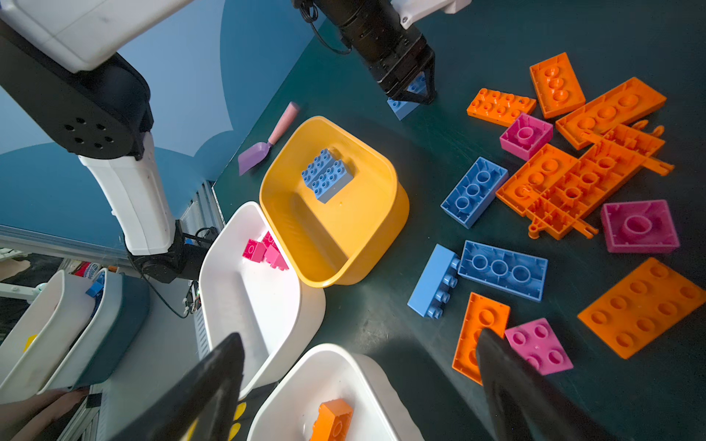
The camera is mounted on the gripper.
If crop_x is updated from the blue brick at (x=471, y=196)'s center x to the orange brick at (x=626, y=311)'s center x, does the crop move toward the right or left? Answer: right
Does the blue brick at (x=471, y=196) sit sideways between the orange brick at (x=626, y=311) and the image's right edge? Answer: no
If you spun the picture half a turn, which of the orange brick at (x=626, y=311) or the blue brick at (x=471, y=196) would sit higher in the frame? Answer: the orange brick
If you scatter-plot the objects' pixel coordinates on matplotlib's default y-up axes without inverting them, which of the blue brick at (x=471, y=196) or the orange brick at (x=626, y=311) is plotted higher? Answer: the orange brick
